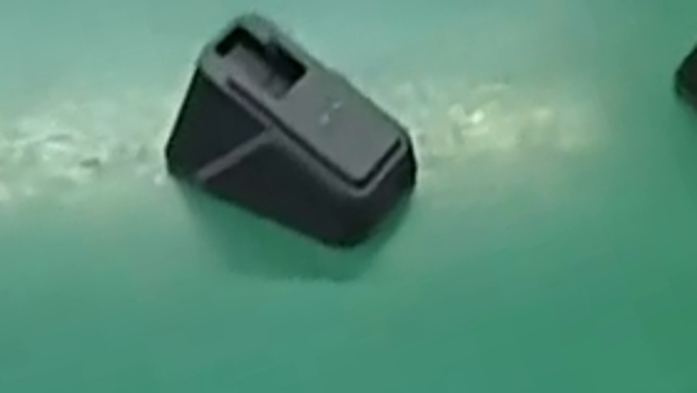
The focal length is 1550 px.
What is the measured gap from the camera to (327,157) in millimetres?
436

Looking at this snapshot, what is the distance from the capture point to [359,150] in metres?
0.440

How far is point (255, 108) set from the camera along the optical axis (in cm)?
43.8

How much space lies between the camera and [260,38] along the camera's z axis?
0.452 m

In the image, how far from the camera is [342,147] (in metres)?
0.439

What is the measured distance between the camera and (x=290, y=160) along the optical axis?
1.438ft

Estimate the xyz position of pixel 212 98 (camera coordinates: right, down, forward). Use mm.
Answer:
(-39, -28, 445)

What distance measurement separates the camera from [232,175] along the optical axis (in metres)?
0.455

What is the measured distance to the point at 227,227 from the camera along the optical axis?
0.463m

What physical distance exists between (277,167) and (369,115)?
0.032 metres

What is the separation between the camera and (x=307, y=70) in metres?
0.449

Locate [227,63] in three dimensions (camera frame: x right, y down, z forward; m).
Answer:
(-0.035, -0.038, 0.442)

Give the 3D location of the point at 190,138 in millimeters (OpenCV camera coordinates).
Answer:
(-46, -17, 454)
